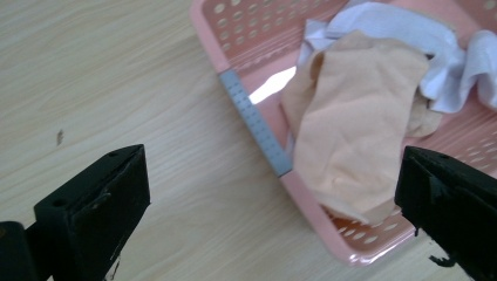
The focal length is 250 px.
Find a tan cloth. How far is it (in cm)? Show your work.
Position in the image: (356, 90)
Edges: (284, 107), (402, 137)
Apparent size = sqrt((402 - 284)^2 + (137 - 107)^2) = 122 px
Actual size ≈ 9.9 cm
Distance from the camera = focal length * actual size / apparent size = 250 * 9.9 / 122 = 20.3 cm
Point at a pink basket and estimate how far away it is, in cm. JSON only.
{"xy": [251, 31], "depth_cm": 24.3}
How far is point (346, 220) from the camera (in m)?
0.195
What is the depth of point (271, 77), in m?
0.260
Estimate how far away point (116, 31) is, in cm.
28.2
